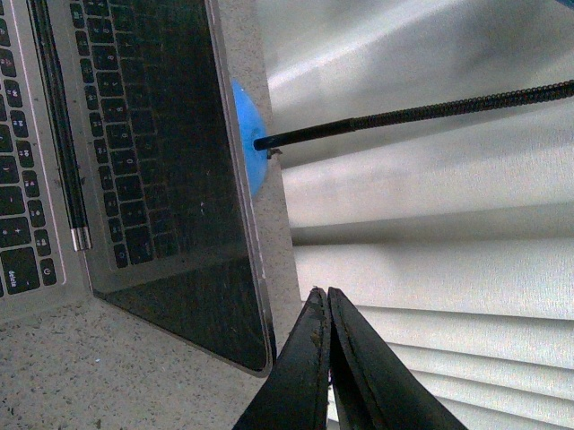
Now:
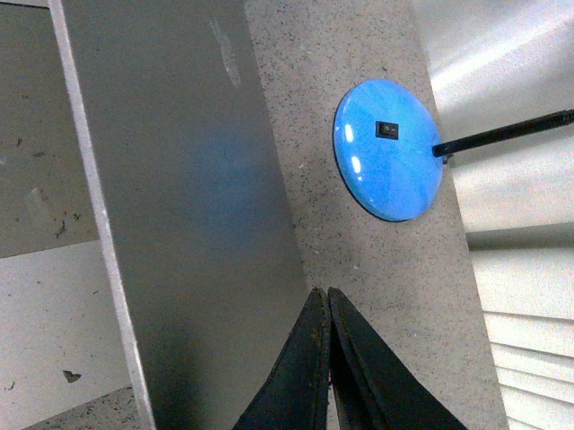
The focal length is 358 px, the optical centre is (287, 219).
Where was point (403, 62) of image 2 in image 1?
[239, 55]
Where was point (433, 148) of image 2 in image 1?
[255, 141]
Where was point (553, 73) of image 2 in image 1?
[360, 89]
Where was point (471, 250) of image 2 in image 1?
[294, 245]
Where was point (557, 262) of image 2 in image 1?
[357, 255]
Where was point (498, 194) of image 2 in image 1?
[315, 193]
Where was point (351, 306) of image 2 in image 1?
on the gripper
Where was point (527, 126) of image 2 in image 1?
[327, 129]
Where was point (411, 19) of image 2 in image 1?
[252, 16]
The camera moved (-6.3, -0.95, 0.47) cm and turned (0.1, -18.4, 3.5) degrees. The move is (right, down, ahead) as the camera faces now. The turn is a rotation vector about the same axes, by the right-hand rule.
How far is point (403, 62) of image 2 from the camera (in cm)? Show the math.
In image 1: (239, 55)
Lens distortion: small
Without the rotation = (239, 55) rotated by (-0.1, 18.4, -3.5) degrees = (345, 55)
Shift in x = 345 - 403 = -58 px
Pixels from centre = 345 - 287 = 58 px
Depth = (focal length * move right - pixels from centre * move ahead) / shift = (358 * (-6.3) - 58 * 0.47) / (-58) = (-2255.4 - 27.26) / (-58) = -2282.66 / (-58) = 39.4 cm
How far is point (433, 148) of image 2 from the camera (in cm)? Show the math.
In image 1: (255, 141)
Lens distortion: small
Without the rotation = (255, 141) rotated by (-0.1, 18.4, -3.5) degrees = (367, 139)
Shift in x = 367 - 433 = -66 px
Pixels from centre = 367 - 287 = 80 px
Depth = (focal length * move right - pixels from centre * move ahead) / shift = (358 * (-6.3) - 80 * 0.47) / (-66) = (-2255.4 - 37.6) / (-66) = -2293 / (-66) = 34.7 cm
